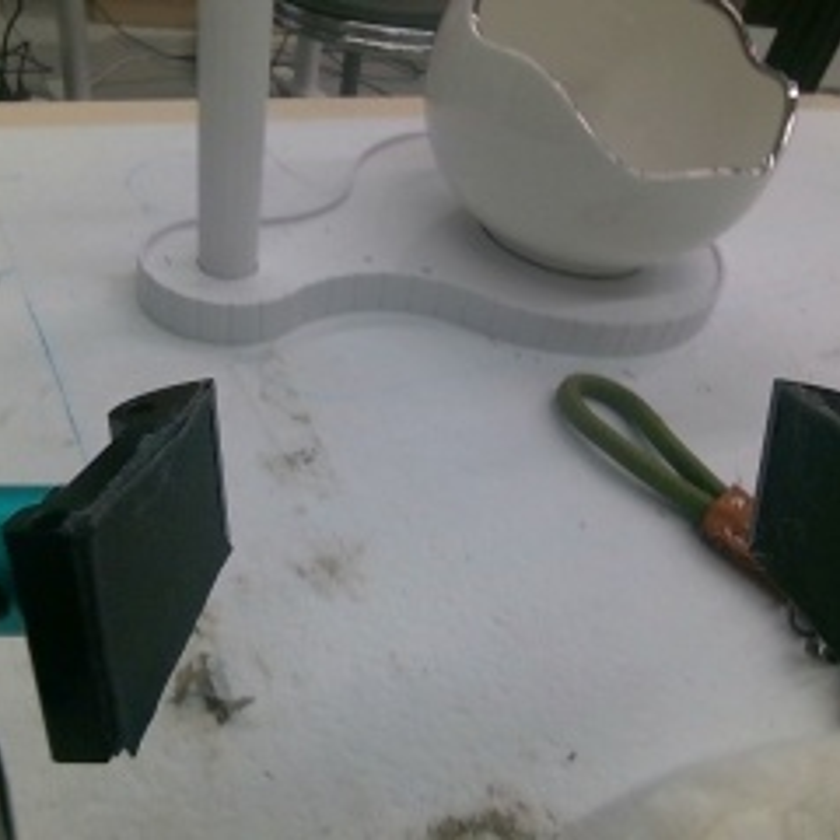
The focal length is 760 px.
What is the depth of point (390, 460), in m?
0.23
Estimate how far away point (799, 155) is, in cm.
53.7
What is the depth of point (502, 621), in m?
0.19
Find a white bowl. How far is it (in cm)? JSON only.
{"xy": [610, 113], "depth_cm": 33.2}
